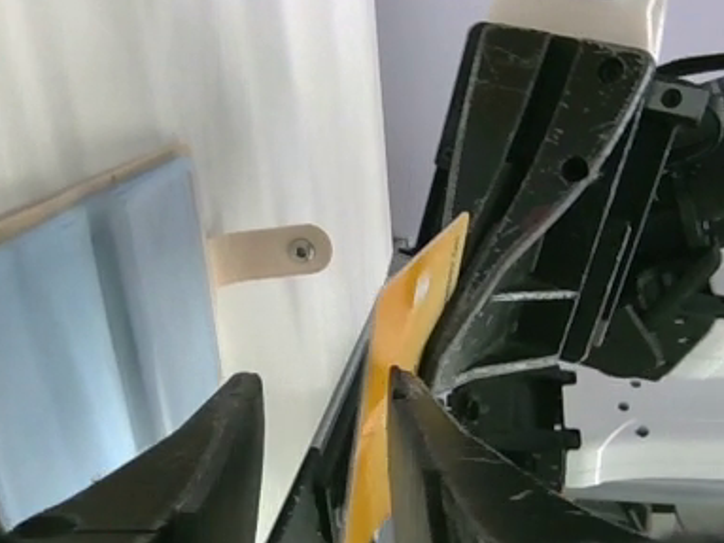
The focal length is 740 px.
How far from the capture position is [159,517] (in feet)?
0.246

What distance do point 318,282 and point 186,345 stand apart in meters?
0.212

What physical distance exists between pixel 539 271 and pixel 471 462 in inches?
6.17

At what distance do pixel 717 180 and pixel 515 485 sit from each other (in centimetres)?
24.7

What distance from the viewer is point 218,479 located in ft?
0.289

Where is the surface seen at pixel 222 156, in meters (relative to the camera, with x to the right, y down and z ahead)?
(-0.061, -0.050, 0.317)

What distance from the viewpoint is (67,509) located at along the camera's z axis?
77 mm

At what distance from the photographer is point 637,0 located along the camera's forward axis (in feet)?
0.805

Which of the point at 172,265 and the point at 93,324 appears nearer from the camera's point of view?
the point at 93,324

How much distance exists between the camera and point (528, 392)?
497 mm

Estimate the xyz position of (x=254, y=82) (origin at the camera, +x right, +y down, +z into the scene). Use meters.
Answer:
(-0.053, -0.092, 0.359)

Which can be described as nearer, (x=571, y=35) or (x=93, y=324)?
(x=93, y=324)

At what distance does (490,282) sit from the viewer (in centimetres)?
20.0

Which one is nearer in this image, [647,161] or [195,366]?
[647,161]

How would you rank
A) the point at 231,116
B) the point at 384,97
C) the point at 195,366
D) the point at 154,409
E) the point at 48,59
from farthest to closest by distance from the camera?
the point at 384,97
the point at 231,116
the point at 195,366
the point at 154,409
the point at 48,59

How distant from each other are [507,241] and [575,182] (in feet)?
0.098

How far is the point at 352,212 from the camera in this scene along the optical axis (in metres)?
0.564

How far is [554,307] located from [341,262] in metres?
0.295

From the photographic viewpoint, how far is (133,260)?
0.228 m

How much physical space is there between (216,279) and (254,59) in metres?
0.118

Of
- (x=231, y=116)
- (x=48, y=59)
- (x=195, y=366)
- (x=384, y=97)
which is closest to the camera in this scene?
(x=48, y=59)

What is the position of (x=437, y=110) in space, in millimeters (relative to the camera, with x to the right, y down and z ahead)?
(74, -160, 746)

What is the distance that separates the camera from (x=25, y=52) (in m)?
0.189
